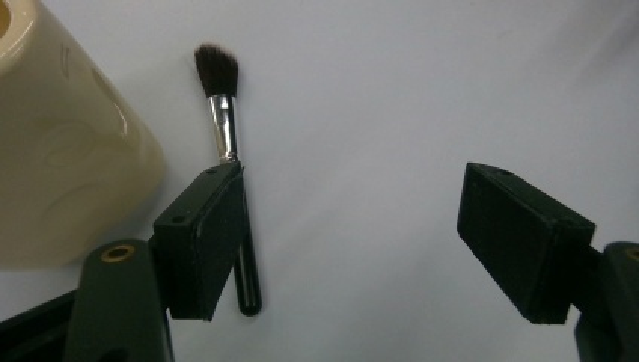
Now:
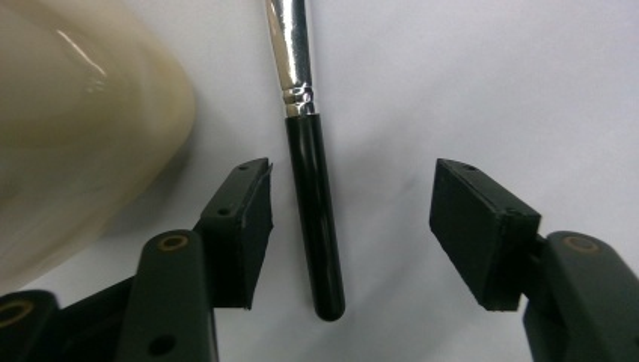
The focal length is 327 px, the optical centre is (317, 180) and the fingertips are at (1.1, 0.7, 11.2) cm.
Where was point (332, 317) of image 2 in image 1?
[251, 311]
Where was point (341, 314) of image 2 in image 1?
[260, 308]
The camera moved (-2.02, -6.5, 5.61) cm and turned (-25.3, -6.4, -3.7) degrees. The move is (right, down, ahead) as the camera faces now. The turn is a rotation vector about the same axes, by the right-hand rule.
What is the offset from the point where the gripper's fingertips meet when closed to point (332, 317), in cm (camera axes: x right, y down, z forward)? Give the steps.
In image 1: (251, 311)
Lens distortion: small
With the camera's turn undone = (251, 311) rotated by (25.3, 6.4, 3.7) degrees = (289, 156)
Shift in y = 156 - 317 = -161 px
Pixels from centre = 156 - 180 = -24 px
Depth = (focal length * move down - pixels from centre * move ahead) / shift = (327 * (-6.5) - (-24) * 5.61) / (-161) = (-2125.5 - (-134.64)) / (-161) = -1990.86 / (-161) = 12.4 cm
Right of the camera = (x - centre x) * depth / focal length = (332 - 317) * 12.4 / 327 = 0.6 cm
Down from the camera = (y - centre y) * depth / focal length = (317 - 180) * 12.4 / 327 = 5.2 cm
From the fingertips = (right, down, depth) - fingertips = (0.6, 5.2, 12.4) - (1.1, 0.7, 11.2) = (-0.5, 4.5, 1.2) cm
Is that point where the fingertips would close? no
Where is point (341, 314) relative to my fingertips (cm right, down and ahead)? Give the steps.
In image 1: (260, 308)
Lens distortion: small
With the camera's turn undone = (260, 308) rotated by (25.3, 6.4, 3.7) degrees = (297, 154)
Shift in y = 154 - 314 = -160 px
Pixels from centre = 154 - 180 = -26 px
Depth = (focal length * move down - pixels from centre * move ahead) / shift = (327 * (-6.5) - (-26) * 5.61) / (-160) = (-2125.5 - (-145.86)) / (-160) = -1979.64 / (-160) = 12.4 cm
Right of the camera = (x - centre x) * depth / focal length = (341 - 317) * 12.4 / 327 = 0.9 cm
Down from the camera = (y - centre y) * depth / focal length = (314 - 180) * 12.4 / 327 = 5.1 cm
From the fingertips = (right, down, depth) - fingertips = (0.9, 5.1, 12.4) - (1.1, 0.7, 11.2) = (-0.2, 4.4, 1.2) cm
Is that point where the fingertips would close? no
